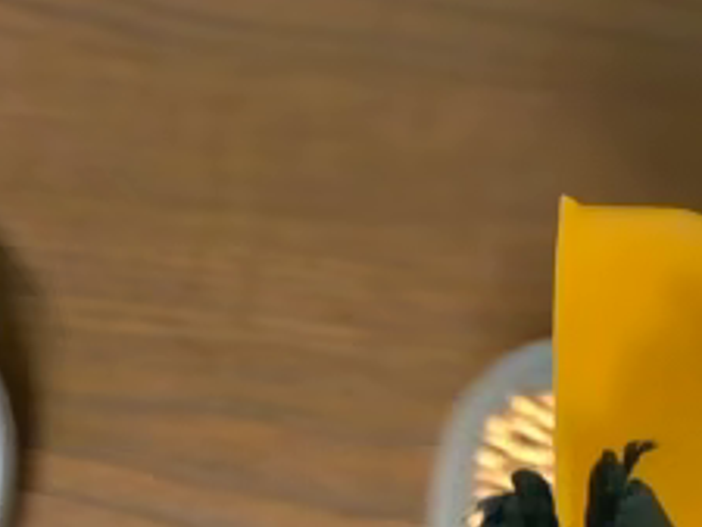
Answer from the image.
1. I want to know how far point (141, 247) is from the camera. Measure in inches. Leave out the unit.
15.9
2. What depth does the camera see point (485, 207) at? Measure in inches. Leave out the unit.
15.5
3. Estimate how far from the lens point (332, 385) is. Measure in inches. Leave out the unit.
14.9
